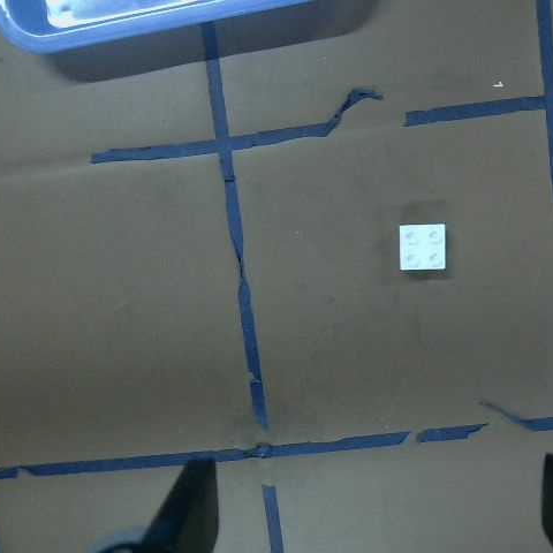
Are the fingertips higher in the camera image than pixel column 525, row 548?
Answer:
Yes.
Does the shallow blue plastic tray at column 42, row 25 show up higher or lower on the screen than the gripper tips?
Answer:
The shallow blue plastic tray at column 42, row 25 is higher in the shot.
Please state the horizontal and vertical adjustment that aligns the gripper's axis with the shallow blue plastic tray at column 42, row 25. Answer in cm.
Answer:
Move the gripper 22.4 centimeters left and 21.1 centimeters up.
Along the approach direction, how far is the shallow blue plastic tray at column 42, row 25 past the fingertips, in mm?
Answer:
245 millimeters along the approach axis.
